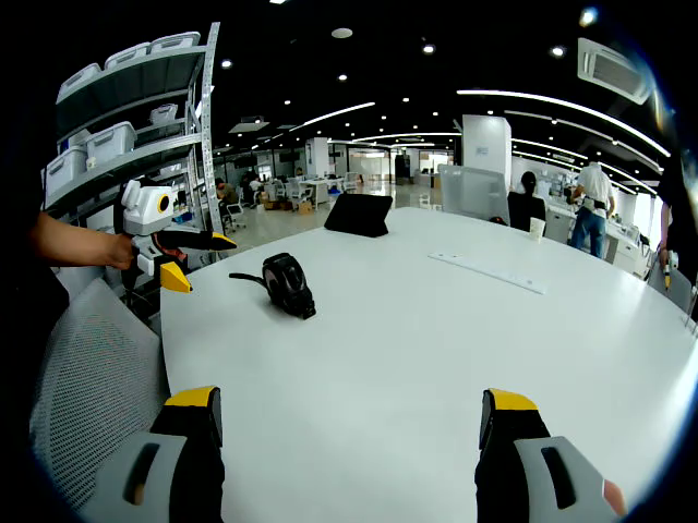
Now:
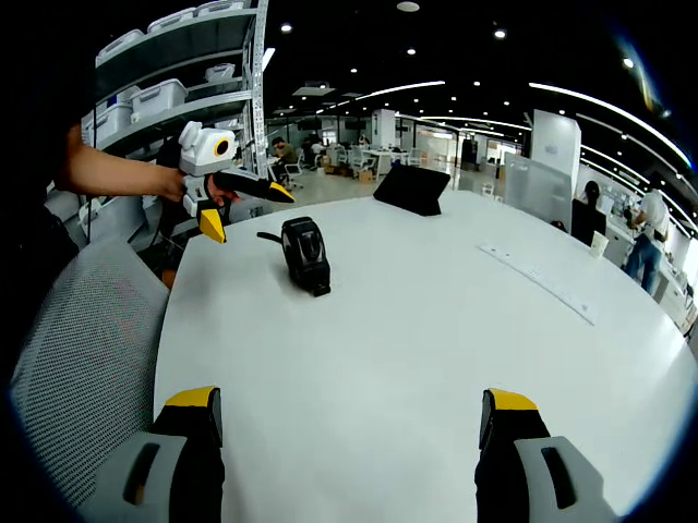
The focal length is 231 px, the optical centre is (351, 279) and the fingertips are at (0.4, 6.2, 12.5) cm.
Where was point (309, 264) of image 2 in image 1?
[295, 292]
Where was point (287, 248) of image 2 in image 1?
[271, 283]
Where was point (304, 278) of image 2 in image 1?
[292, 305]
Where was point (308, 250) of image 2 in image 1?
[293, 280]
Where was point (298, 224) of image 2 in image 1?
[280, 260]
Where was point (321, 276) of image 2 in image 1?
[305, 301]
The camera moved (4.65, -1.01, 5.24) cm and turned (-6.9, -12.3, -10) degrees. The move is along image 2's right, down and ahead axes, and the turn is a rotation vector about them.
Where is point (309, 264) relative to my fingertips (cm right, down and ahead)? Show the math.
Match in image 1: (295, 292)
Lens distortion: small
With the camera's turn undone = (295, 292) rotated by (6.9, 12.3, 10) degrees = (346, 259)
Disparity in x = 346 − 309 = 37 px
Pixels from centre = 346 − 351 = -5 px
Depth = (focal length × move right − pixels from centre × move ahead) / disparity = (231 × 4.65 − (-5) × 5.24) / 37 = (1074.15 − (-26.2)) / 37 = 1100.35 / 37 = 29.7 cm
Right of the camera = (x − centre x) × depth / focal length = (309 − 351) × 29.7 / 231 = -5.4 cm
Down from the camera = (y − centre y) × depth / focal length = (264 − 279) × 29.7 / 231 = -1.9 cm
From the fingertips = (right, down, depth) − fingertips = (-5.4, -1.9, 29.7) − (0.4, 6.2, 12.5) = (-5.8, -8.1, 17.2) cm
Would the fingertips close on that exact spot? no
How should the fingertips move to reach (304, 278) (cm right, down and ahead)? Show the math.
Match in image 1: (292, 305)
Lens distortion: small
With the camera's turn undone = (292, 305) rotated by (6.9, 12.3, 10) degrees = (342, 271)
Disparity in x = 342 − 304 = 38 px
Pixels from centre = 342 − 351 = -9 px
Depth = (focal length × move right − pixels from centre × move ahead) / disparity = (231 × 4.65 − (-9) × 5.24) / 38 = (1074.15 − (-47.16)) / 38 = 1121.31 / 38 = 29.5 cm
Right of the camera = (x − centre x) × depth / focal length = (304 − 351) × 29.5 / 231 = -6.0 cm
Down from the camera = (y − centre y) × depth / focal length = (278 − 279) × 29.5 / 231 = -0.1 cm
From the fingertips = (right, down, depth) − fingertips = (-6.0, -0.1, 29.5) − (0.4, 6.2, 12.5) = (-6.4, -6.3, 17.0) cm
Would the fingertips close on that exact spot? no
